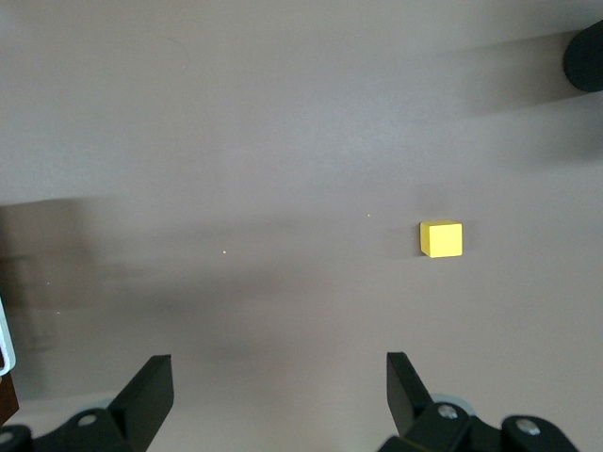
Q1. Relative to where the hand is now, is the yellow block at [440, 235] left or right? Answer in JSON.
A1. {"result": "right"}

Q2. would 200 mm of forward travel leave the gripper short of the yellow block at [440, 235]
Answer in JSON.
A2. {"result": true}

